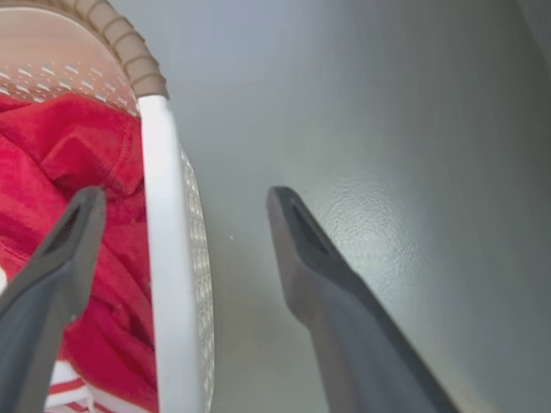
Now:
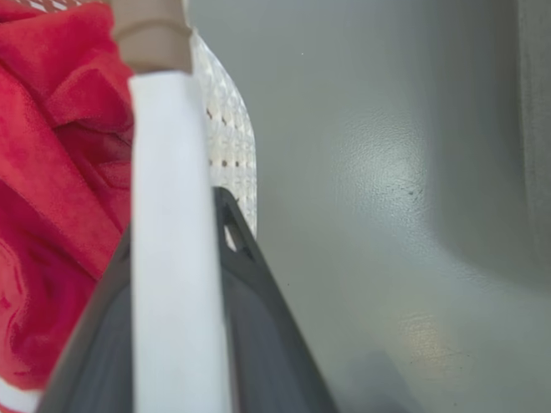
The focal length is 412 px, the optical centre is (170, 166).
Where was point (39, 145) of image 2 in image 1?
moved
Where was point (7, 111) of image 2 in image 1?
moved
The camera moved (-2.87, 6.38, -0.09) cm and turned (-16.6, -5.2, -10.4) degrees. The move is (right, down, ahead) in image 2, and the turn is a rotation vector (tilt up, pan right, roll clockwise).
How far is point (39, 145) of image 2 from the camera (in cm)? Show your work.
In image 1: it moved, so can't triangulate
Estimated depth ≈ 13.8 cm
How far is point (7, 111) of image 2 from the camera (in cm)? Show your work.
In image 1: it moved, so can't triangulate
Estimated depth ≈ 13.9 cm
